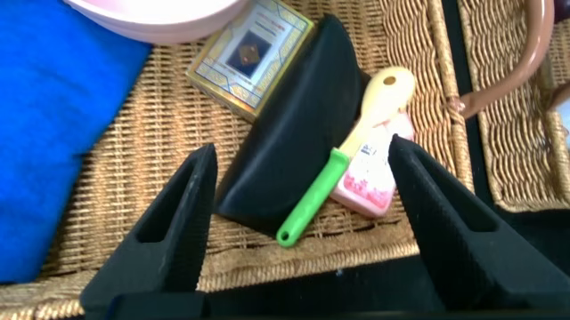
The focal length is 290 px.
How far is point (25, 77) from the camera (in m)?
0.180
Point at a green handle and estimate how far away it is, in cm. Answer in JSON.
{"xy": [301, 214], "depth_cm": 20.1}
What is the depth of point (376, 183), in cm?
22.4
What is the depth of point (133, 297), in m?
0.060
